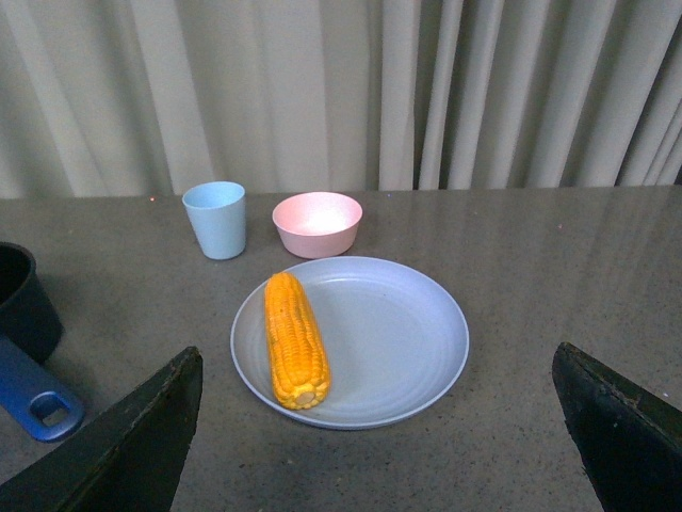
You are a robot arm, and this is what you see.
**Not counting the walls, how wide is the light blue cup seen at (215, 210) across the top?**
70 mm

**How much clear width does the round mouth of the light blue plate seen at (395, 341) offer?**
200 mm

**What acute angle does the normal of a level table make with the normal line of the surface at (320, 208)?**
56 deg

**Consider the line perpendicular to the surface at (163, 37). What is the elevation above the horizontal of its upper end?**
2 deg

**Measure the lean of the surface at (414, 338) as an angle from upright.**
86 deg

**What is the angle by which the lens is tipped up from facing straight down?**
57 deg

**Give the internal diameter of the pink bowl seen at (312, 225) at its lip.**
109 mm

